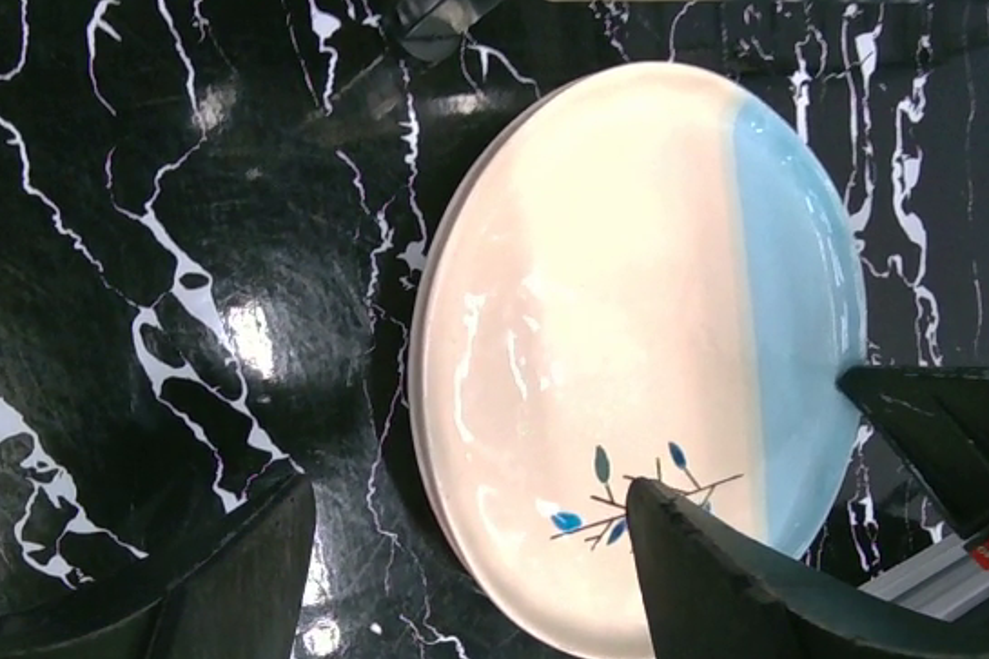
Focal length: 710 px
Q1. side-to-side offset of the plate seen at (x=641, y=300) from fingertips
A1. Right 2.2 inches

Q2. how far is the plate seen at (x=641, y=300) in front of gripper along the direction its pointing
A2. 4.3 inches

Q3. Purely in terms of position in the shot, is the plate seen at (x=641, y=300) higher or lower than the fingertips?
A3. Higher

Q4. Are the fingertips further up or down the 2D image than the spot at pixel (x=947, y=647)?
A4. Up

